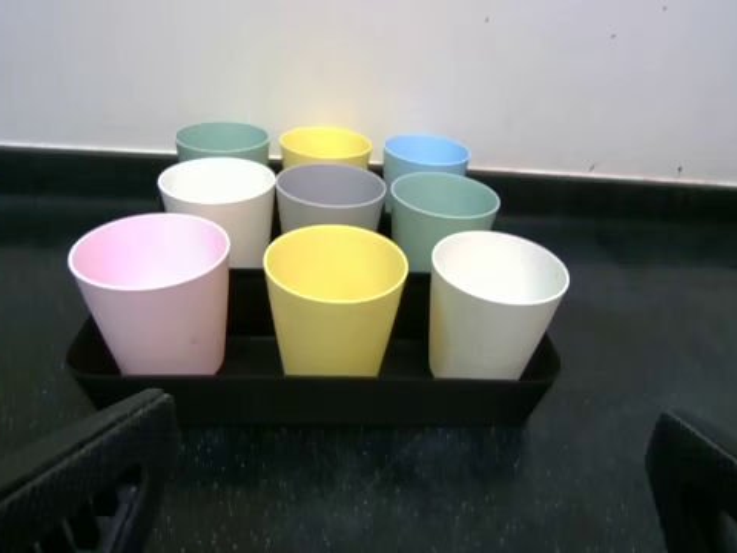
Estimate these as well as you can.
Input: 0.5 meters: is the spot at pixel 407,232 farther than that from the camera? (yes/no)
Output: No.
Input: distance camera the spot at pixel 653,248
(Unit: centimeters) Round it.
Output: The camera is 53 centimeters from the spot at pixel 653,248.
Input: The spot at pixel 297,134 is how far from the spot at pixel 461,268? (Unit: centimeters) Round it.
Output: Estimated: 23 centimeters.
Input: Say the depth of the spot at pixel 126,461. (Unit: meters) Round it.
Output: Estimated at 0.08 meters.
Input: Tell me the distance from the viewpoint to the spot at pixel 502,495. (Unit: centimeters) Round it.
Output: The depth is 26 centimeters.
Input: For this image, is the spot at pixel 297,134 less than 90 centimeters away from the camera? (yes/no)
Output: Yes.
